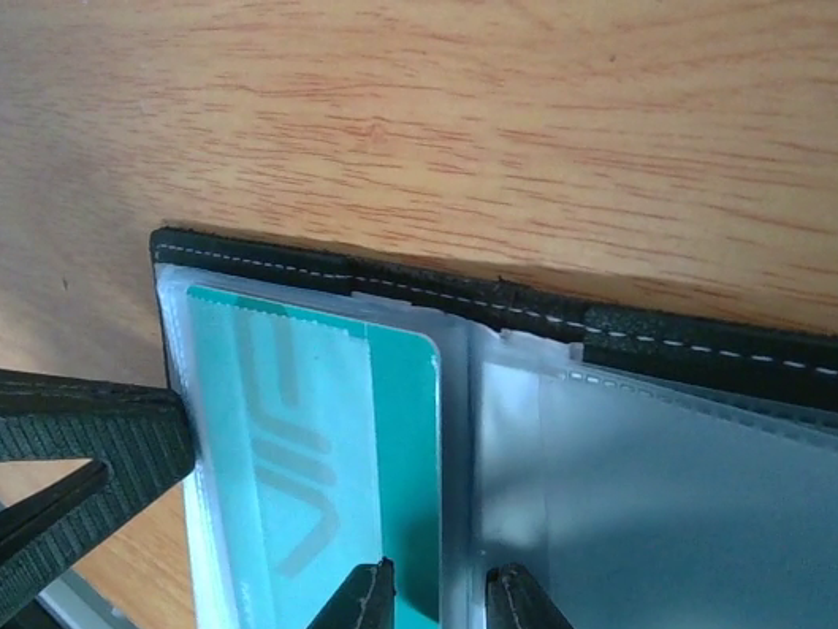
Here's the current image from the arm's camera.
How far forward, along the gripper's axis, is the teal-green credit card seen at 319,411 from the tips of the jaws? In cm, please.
1.5 cm
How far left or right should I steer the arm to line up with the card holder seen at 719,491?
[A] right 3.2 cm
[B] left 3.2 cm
[A] right 3.2 cm
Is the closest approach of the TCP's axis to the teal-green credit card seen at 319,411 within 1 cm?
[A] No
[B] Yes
[A] No
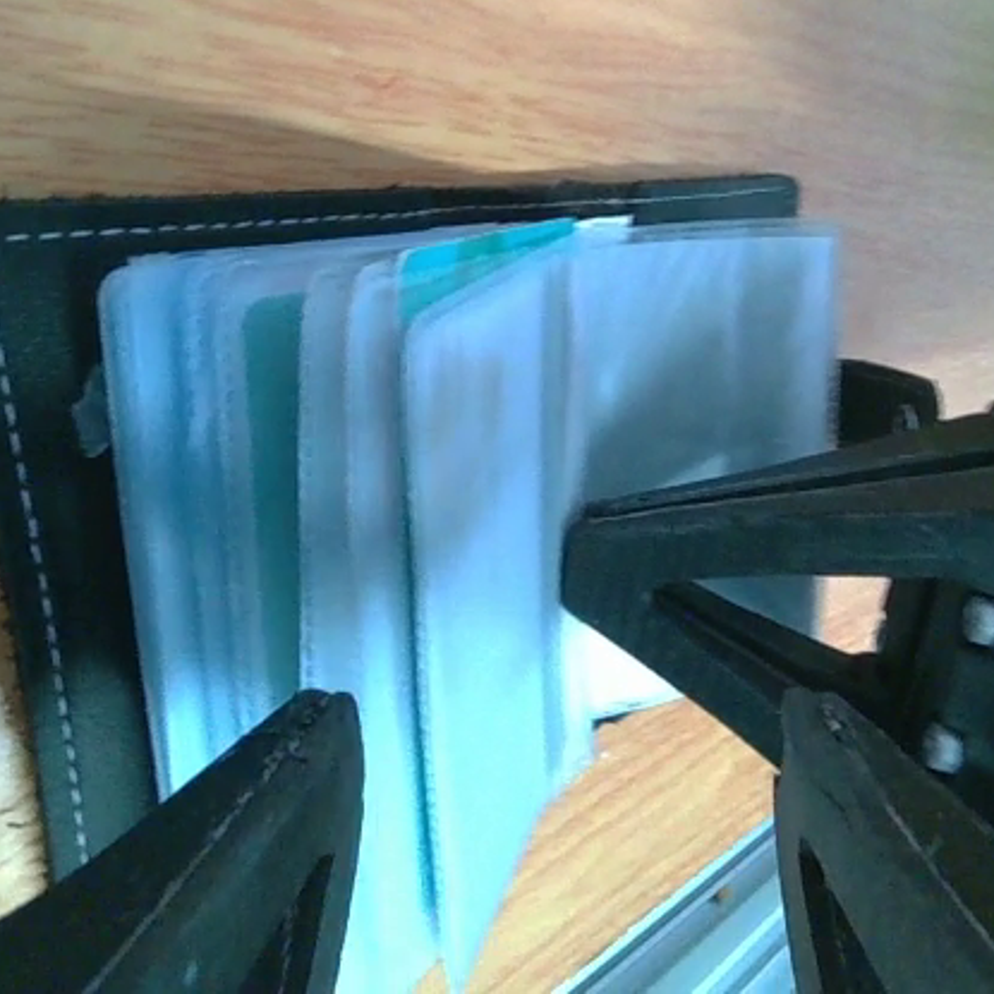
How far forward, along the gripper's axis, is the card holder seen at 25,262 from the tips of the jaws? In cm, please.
1.6 cm
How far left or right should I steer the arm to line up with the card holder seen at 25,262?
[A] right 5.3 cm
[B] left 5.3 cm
[B] left 5.3 cm
